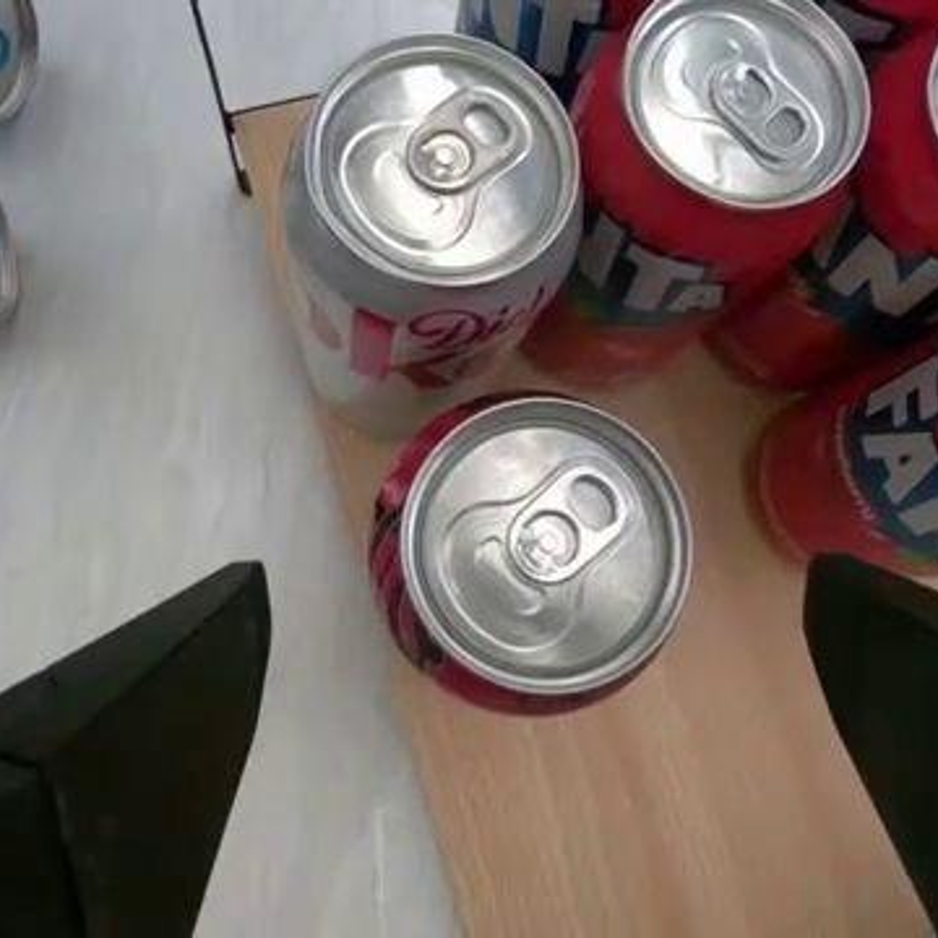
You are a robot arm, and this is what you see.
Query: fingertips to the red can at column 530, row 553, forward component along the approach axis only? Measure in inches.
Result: 1.7 inches
